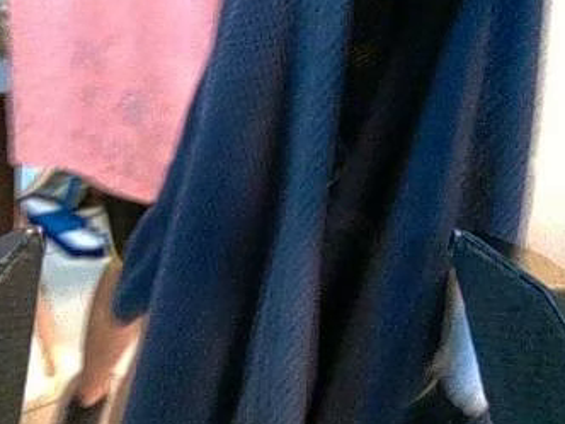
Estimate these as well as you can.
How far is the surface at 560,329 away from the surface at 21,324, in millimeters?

71 millimeters.

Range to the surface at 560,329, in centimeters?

8.8 centimeters.

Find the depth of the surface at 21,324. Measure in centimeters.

9.7 centimeters.

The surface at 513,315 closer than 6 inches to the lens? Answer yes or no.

Yes.

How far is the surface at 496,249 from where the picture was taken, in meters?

0.106 meters.

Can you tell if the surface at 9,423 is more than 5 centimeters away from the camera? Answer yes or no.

Yes.

